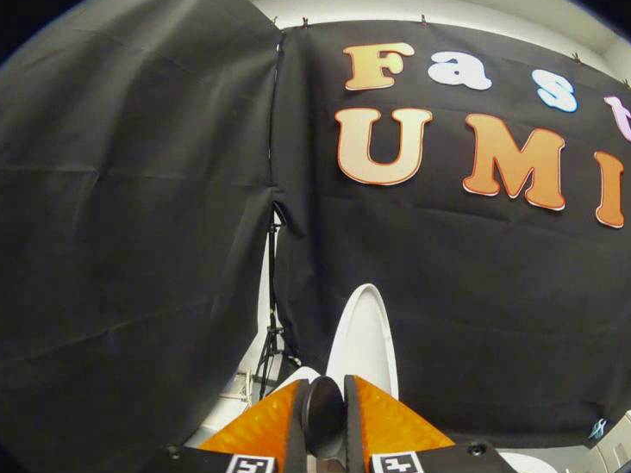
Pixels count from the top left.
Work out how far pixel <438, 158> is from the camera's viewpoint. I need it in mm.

845 mm

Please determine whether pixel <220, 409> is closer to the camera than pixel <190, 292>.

No

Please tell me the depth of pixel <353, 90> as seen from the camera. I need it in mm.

955 mm

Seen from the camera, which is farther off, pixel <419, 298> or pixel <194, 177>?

Pixel <419, 298>

